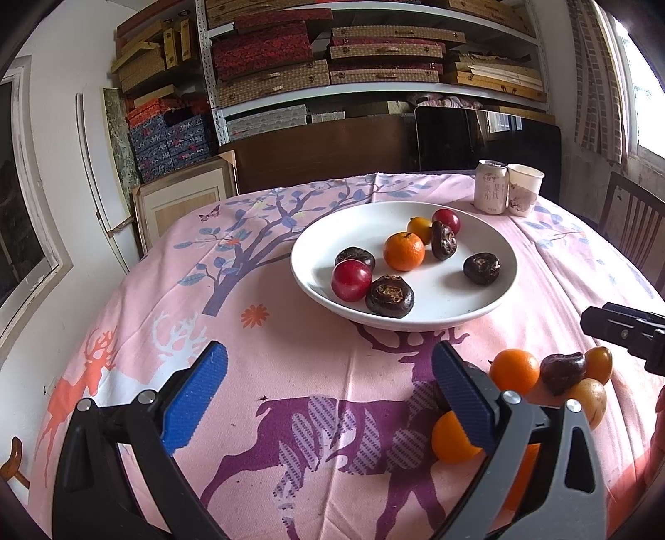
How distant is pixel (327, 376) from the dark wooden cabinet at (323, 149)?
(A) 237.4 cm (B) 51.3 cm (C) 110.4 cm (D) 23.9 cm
(C) 110.4 cm
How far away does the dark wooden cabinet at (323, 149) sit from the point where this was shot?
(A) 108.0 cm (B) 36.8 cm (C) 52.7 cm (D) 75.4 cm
(A) 108.0 cm
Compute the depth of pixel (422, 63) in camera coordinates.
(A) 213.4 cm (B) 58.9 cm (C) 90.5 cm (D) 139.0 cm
(C) 90.5 cm
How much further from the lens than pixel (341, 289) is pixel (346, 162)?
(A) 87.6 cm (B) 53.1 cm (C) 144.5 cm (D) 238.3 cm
(A) 87.6 cm
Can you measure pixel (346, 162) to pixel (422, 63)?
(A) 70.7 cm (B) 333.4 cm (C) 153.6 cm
(A) 70.7 cm
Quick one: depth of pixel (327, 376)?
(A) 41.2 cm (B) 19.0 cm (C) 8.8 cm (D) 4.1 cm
(B) 19.0 cm
